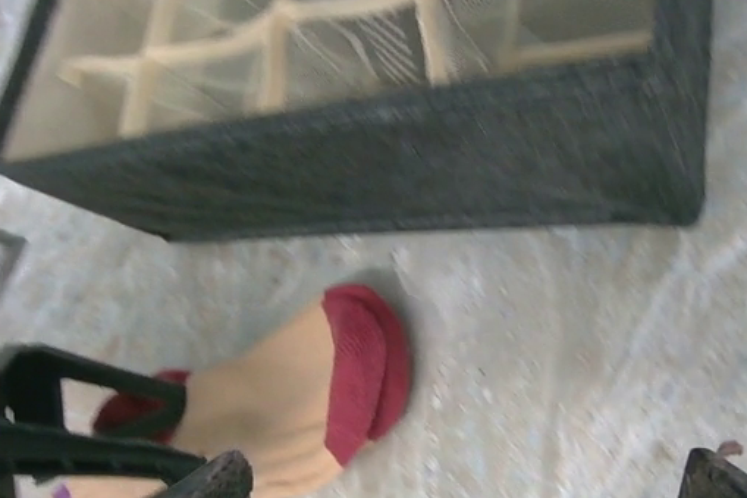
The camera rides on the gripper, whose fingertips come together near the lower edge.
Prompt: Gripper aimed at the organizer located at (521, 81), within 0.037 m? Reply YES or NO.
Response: NO

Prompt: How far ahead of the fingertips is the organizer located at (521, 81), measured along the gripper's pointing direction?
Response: 0.080 m

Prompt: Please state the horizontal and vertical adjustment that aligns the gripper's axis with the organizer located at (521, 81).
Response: right by 0.014 m / up by 0.053 m

